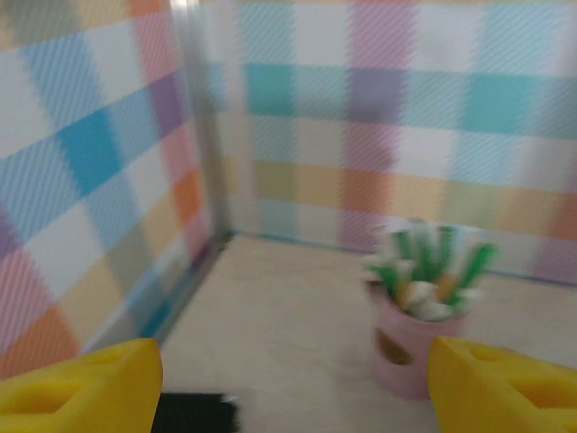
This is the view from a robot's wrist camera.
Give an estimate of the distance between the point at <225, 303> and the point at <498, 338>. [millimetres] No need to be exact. 434 millimeters.
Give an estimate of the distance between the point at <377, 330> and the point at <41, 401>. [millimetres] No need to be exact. 454 millimeters.
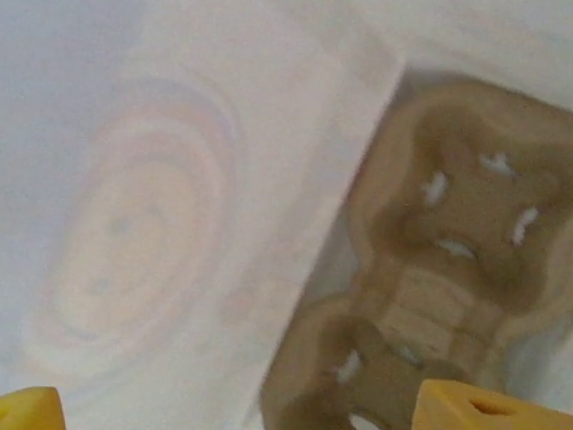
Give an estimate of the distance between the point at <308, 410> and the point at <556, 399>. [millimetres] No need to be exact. 132 millimeters.
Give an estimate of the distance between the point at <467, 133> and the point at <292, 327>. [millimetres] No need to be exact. 153 millimeters.
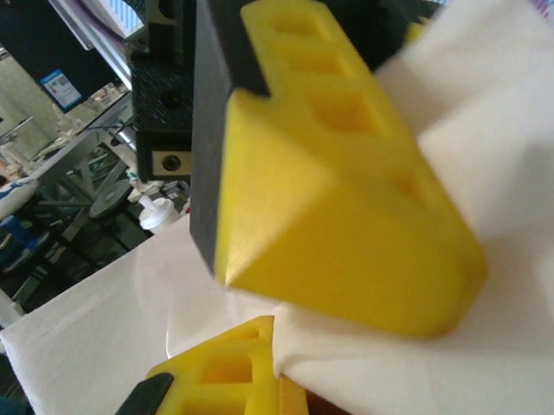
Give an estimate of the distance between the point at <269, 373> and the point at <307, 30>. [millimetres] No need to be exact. 65 millimeters.
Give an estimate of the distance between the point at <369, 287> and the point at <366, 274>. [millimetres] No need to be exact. 2 millimeters.
